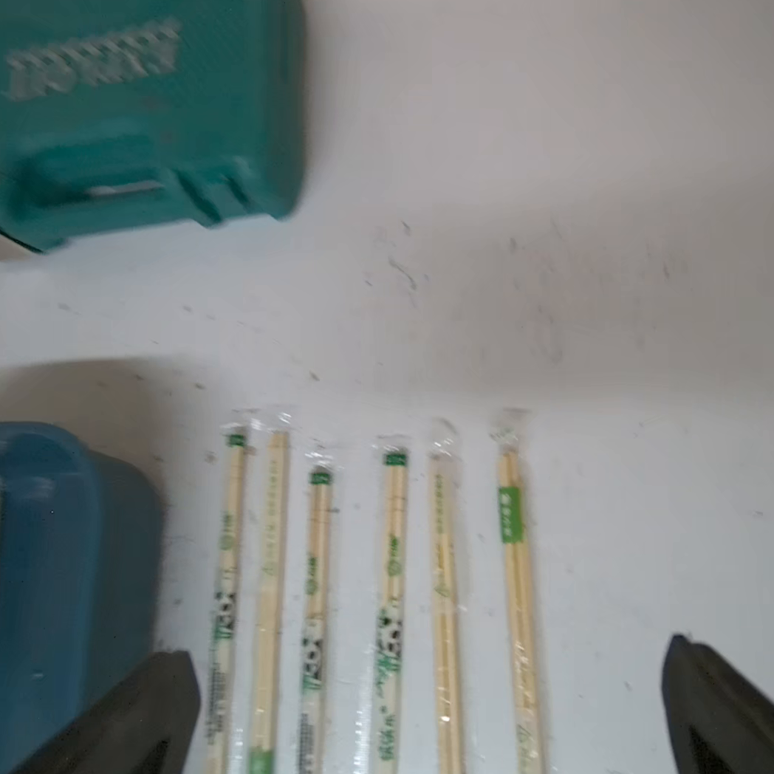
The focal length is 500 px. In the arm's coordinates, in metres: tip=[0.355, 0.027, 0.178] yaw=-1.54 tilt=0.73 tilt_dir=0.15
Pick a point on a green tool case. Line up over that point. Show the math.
Green tool case: pixel (120, 108)
Spot straight below the gripper: (458, 594)
Offset right in the image ≈ -0.197 m
Offset up in the image ≈ 0.259 m
Image right, in the arm's axes = (cos(yaw), sin(yaw)) = (cos(-1.54), sin(-1.54)) = (0.031, -1.000)
Image up, in the arm's axes = (-sin(yaw), cos(yaw)) = (1.000, 0.031)
Move = offset right · image right + offset up · image up = -0.197 · (0.031, -1.000) + 0.259 · (1.000, 0.031) = (0.253, 0.205) m
Goal = tip + move = (0.355, 0.027) + (0.253, 0.205) = (0.608, 0.232) m
Length of the move = √(0.253² + 0.205²) = 0.326 m
Already lined up (within 0.02 m)? 0.326 ≥ 0.02, so no
